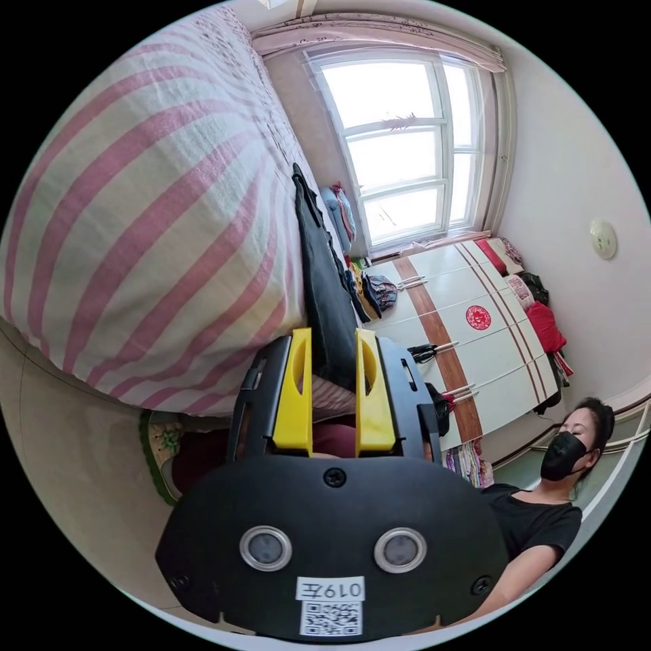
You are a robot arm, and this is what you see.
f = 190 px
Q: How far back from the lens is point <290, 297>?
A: The distance from the camera to point <290, 297> is 16.5 cm.
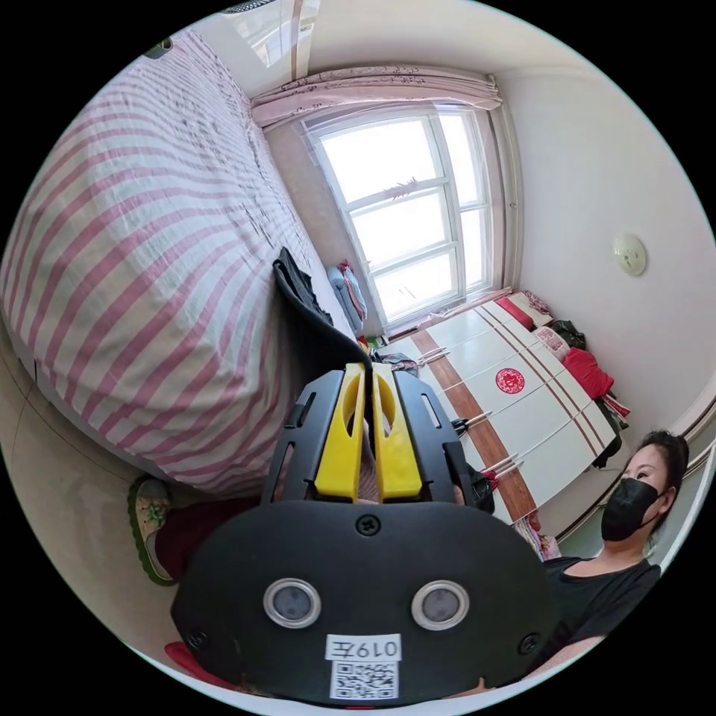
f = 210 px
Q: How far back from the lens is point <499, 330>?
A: The distance from the camera to point <499, 330> is 229.9 cm.
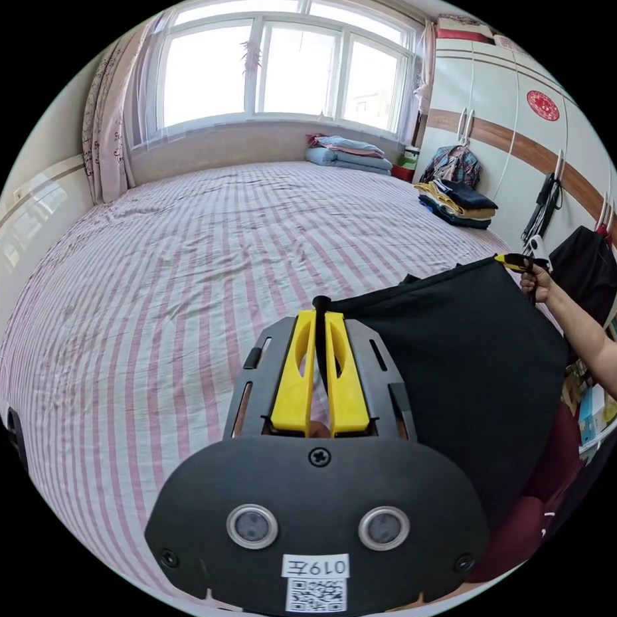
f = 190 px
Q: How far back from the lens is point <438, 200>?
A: The distance from the camera to point <438, 200> is 63.1 cm.
